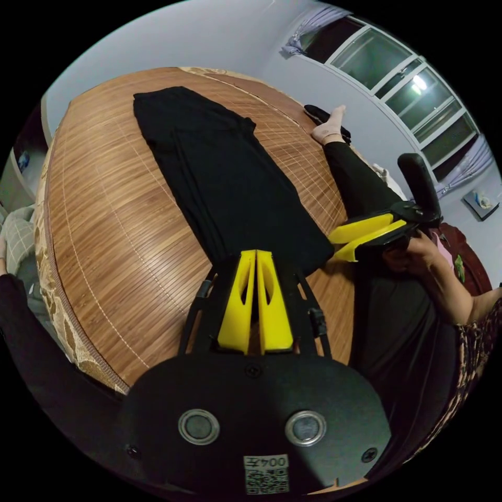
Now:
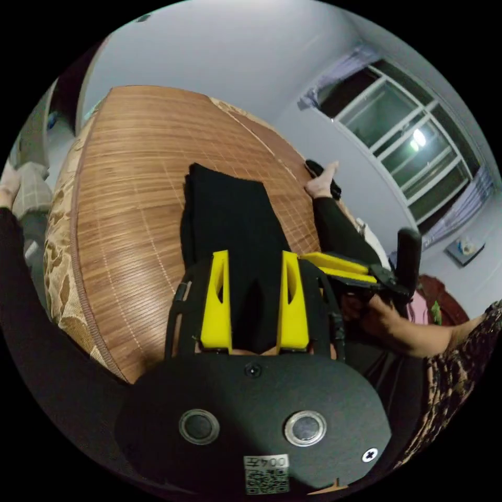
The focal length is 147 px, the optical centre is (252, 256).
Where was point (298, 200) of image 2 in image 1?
[308, 149]
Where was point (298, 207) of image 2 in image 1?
[309, 158]
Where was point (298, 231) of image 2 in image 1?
[315, 185]
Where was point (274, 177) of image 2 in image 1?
[274, 127]
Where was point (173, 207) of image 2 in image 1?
[152, 195]
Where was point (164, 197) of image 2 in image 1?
[140, 186]
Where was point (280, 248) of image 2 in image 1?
[299, 211]
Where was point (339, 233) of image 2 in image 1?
[361, 183]
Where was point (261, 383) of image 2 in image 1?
on the gripper
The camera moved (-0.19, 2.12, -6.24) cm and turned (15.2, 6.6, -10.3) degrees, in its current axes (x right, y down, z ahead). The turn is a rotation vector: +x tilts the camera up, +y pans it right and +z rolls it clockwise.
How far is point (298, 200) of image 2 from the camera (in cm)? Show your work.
Same point in image 1: (308, 149)
Lens distortion: too large to triangulate
Depth by eye ≈ 57.6 cm
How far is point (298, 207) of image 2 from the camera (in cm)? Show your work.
Same point in image 1: (309, 158)
Lens distortion: too large to triangulate
Depth by eye ≈ 53.7 cm
